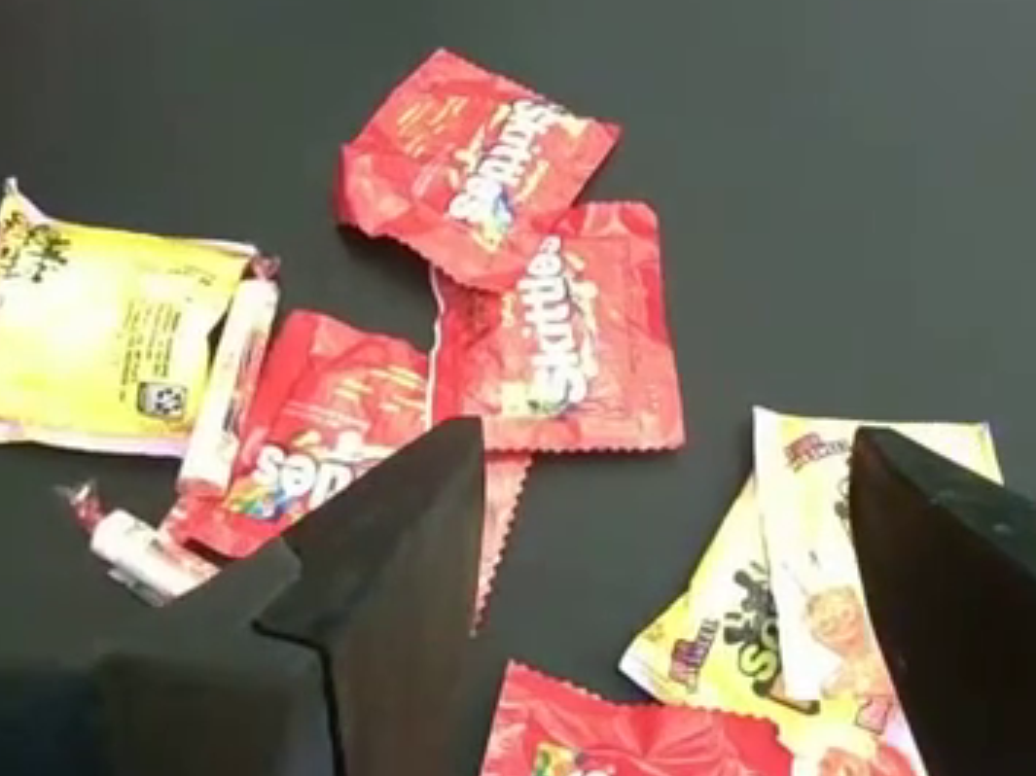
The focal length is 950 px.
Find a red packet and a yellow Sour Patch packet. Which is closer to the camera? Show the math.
Red packet: at (477, 158), depth ≈ 30.2 cm
Yellow Sour Patch packet: at (801, 447), depth ≈ 26.7 cm
Comparison: 26.7 < 30.2
Closer to the camera: yellow Sour Patch packet
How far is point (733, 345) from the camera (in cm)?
28.8
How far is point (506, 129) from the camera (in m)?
0.310
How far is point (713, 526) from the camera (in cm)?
26.1
